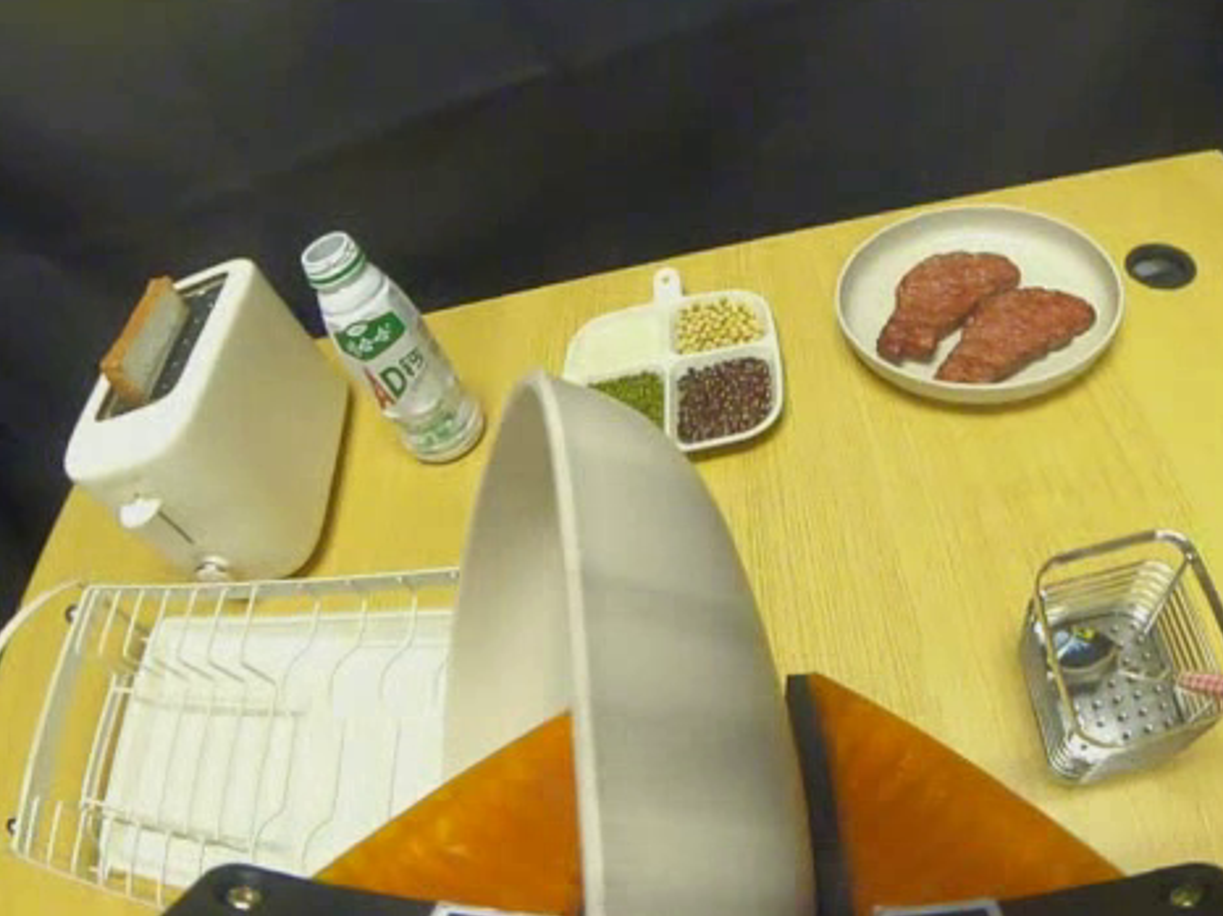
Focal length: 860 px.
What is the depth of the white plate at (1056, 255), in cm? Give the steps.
Physical size ~ 21.3 cm
Edge pixels: (838, 305), (1121, 305)
Size in the image = 1121 - 838 = 283 px
Distance = focal length * physical size / size in the image = 860 * 21.3 / 283 = 64.7 cm
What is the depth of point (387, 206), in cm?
74.1
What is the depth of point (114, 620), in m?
0.511
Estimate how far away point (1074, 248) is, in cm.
62.0
